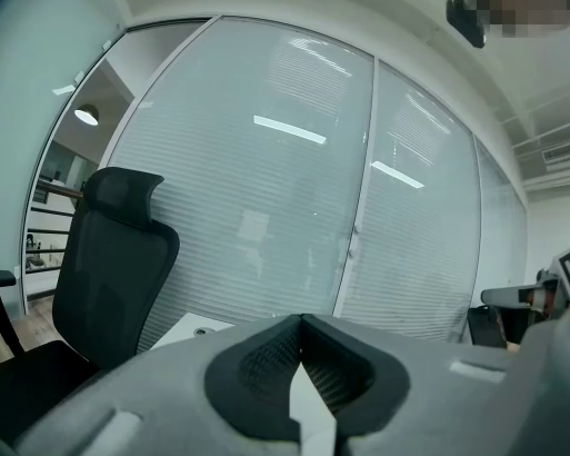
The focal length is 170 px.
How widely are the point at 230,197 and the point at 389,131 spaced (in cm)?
81.4

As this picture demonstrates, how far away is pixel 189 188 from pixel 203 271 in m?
0.303

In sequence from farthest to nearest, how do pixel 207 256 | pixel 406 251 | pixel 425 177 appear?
pixel 425 177 → pixel 406 251 → pixel 207 256

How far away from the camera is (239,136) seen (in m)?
0.605

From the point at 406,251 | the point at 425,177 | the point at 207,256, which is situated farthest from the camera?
the point at 425,177

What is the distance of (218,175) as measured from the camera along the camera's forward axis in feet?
1.925

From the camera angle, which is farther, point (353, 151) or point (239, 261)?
point (353, 151)

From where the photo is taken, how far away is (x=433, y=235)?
2.216ft

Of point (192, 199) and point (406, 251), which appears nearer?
point (192, 199)

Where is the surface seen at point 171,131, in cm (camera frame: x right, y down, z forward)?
(-46.7, -39.2, 57.6)

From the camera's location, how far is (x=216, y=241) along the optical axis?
569mm

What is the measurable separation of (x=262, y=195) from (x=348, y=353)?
575mm

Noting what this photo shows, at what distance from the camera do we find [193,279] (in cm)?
54.9

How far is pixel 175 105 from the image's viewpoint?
584 millimetres

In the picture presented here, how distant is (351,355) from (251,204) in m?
0.570

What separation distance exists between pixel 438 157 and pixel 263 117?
1.003 meters

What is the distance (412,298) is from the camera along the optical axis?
2.074 ft

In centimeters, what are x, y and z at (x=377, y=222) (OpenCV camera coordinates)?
(38.3, -2.4, 63.5)

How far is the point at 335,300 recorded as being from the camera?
589 mm

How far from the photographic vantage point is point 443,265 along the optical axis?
0.673 m

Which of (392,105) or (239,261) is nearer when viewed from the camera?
(239,261)

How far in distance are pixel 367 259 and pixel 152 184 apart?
78.7 cm

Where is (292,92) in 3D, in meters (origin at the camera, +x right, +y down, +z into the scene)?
(0.022, -0.610, 0.646)
